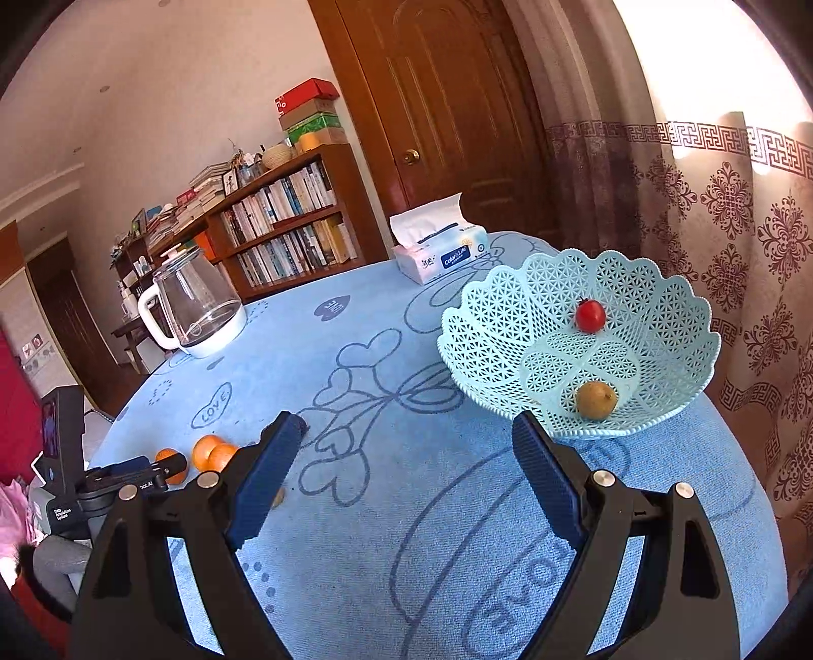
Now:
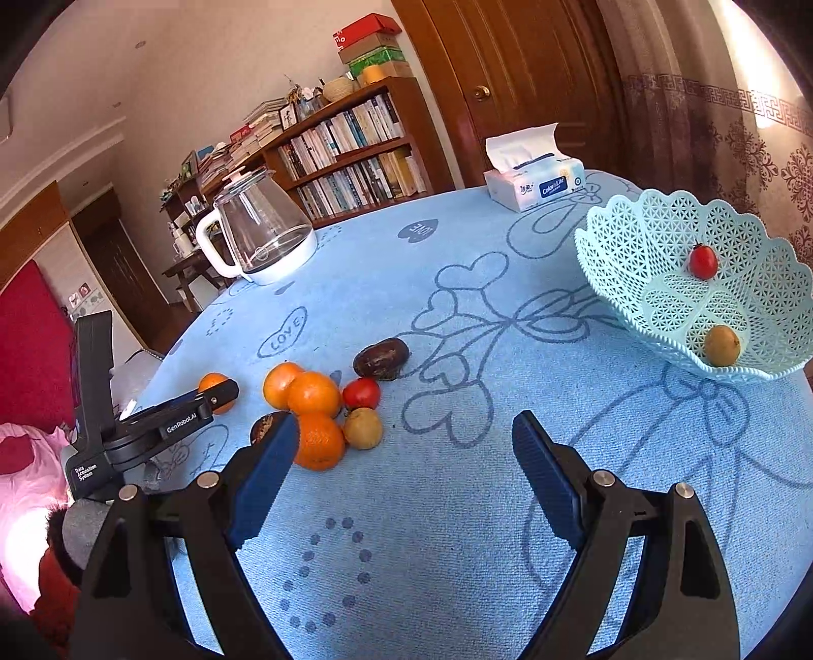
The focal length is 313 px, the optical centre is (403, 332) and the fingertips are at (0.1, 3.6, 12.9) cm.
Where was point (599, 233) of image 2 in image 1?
[476, 307]
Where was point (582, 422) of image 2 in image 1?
[445, 483]
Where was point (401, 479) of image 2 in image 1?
[296, 531]
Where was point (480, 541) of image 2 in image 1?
[356, 582]
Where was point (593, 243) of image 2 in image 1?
[467, 318]
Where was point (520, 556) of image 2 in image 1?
[388, 594]
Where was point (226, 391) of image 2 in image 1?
[177, 463]
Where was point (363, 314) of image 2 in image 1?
[276, 391]
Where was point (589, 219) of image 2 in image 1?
[464, 295]
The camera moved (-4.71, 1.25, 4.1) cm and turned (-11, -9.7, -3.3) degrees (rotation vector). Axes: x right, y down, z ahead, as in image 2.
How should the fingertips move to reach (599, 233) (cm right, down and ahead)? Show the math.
Match in image 1: (476, 307)
Lens distortion: too large to triangulate
Depth by eye ≈ 20.8 cm
Right of the camera ≈ 15.9 cm
Down from the camera ≈ -8.0 cm
From the fingertips = (right, down, depth) - fingertips = (15.9, -8.0, 20.8) - (0.1, 3.6, 12.9) = (15.8, -11.6, 7.9) cm
Between the fingers? no
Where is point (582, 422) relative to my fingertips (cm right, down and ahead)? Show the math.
Match in image 1: (445, 483)
Lens distortion: too large to triangulate
Depth by eye ≈ 15.2 cm
Right of the camera ≈ 10.2 cm
Down from the camera ≈ 5.1 cm
From the fingertips = (right, down, depth) - fingertips = (10.2, 5.1, 15.2) - (0.1, 3.6, 12.9) = (10.1, 1.5, 2.3) cm
Between the fingers? no
